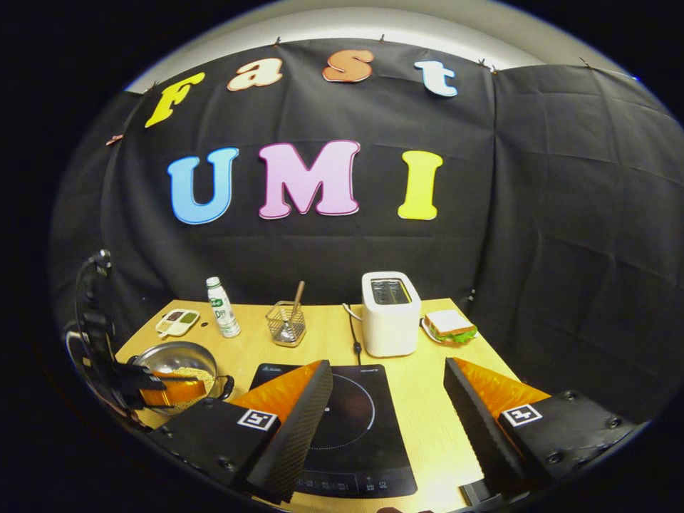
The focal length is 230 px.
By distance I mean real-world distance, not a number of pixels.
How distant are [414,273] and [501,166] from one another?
73.4 cm

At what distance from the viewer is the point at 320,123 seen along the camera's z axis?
29.49 inches

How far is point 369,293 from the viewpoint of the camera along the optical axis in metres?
0.55

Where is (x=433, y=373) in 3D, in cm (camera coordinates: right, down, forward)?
(19.5, 30.3, 42.0)

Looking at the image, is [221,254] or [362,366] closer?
[362,366]

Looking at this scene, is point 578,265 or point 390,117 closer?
point 578,265

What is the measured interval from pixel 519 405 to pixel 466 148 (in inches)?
43.83

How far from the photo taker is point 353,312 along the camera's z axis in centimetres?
74.7

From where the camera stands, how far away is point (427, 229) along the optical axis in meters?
0.90

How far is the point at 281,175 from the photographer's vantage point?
79.3cm

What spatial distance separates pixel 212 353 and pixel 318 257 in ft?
1.84

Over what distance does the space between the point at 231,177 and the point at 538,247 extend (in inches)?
49.99

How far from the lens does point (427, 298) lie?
3.190 feet

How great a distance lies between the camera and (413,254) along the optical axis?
36.34 inches

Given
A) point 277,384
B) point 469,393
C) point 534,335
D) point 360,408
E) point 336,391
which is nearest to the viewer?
point 469,393

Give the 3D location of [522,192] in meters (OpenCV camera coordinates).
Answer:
(0.762, -0.335, 0.718)

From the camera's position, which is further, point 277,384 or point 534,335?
point 534,335

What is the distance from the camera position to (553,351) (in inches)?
20.98

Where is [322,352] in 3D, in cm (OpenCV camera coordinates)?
(-6.1, 28.5, 55.5)

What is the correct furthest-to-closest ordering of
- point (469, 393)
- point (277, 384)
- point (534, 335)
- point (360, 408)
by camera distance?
point (534, 335), point (360, 408), point (277, 384), point (469, 393)

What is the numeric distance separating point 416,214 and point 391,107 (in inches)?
21.93

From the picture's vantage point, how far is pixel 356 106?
0.74 metres

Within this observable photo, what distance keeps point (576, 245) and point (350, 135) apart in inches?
38.91
